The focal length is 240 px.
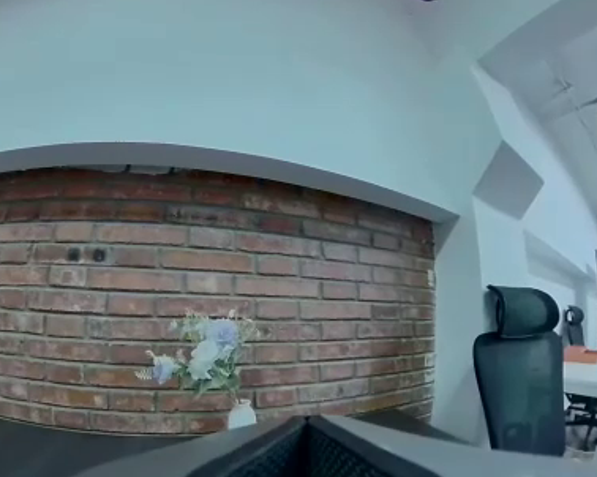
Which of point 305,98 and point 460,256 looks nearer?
point 305,98

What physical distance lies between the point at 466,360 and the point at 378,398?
0.323 m

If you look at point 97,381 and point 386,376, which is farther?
point 386,376

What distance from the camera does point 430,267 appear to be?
807 millimetres

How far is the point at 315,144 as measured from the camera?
23.53 inches

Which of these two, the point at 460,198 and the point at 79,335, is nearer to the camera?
the point at 79,335

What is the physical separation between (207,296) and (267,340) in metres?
0.188

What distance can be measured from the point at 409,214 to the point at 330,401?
2.247 ft

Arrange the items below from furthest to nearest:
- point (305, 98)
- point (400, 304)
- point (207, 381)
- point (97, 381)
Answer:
point (400, 304)
point (305, 98)
point (97, 381)
point (207, 381)

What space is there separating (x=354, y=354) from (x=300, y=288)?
0.844ft

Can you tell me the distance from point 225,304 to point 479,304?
2.484 ft

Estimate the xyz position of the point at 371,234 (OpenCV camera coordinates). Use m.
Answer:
(0.233, -0.017, 0.749)

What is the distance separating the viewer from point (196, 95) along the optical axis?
0.525m

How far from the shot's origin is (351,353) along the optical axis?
2.046ft

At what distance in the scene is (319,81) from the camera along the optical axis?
0.667 m

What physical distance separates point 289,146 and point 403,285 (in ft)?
1.808

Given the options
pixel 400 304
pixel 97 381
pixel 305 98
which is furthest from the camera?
pixel 400 304

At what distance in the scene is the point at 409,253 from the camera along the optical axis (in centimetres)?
78.6

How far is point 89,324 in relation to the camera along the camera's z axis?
1.417ft

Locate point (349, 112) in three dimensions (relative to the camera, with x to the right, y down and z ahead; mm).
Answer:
(145, -368, 672)

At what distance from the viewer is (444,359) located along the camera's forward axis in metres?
0.684

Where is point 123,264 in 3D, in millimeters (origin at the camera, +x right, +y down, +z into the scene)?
(-419, 46, 498)

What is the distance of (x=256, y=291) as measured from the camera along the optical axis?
0.585 m
